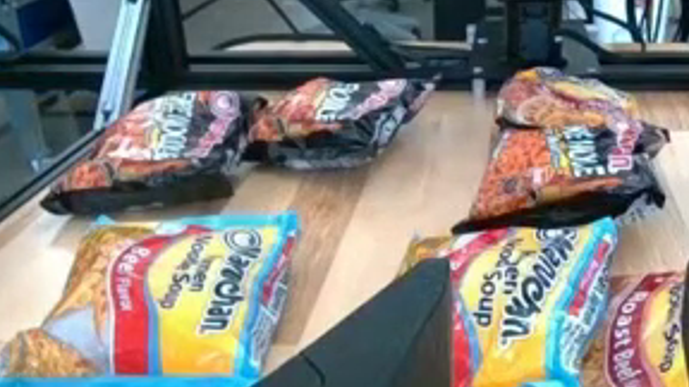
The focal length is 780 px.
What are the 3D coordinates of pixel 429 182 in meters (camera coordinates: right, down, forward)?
(0.063, -0.008, 0.565)

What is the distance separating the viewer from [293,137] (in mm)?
592

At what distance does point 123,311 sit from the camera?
383 mm

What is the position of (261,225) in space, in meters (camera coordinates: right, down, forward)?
(-0.045, 0.019, 0.470)

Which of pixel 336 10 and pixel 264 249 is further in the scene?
pixel 336 10

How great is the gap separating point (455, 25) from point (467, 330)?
79.6 centimetres

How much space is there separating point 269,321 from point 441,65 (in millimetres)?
423

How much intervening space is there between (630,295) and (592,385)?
0.06 metres

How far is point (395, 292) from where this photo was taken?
93 millimetres

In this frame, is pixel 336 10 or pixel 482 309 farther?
pixel 336 10

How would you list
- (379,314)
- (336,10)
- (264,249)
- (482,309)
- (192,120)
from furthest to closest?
(336,10), (192,120), (264,249), (482,309), (379,314)

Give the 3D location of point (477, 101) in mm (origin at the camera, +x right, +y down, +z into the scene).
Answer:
(128, -88, 731)

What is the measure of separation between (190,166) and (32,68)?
0.38 m

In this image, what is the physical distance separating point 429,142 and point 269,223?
214 mm

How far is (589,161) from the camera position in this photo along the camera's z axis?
458 mm

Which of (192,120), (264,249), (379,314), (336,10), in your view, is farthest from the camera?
(336,10)

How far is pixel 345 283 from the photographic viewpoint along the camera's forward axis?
45.0 cm

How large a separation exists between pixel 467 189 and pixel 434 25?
617 mm

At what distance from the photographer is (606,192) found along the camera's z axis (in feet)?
1.42

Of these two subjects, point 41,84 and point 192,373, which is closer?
point 192,373

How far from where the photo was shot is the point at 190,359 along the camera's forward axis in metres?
0.36

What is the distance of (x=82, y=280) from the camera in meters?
0.41

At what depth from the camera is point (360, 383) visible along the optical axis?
0.07m
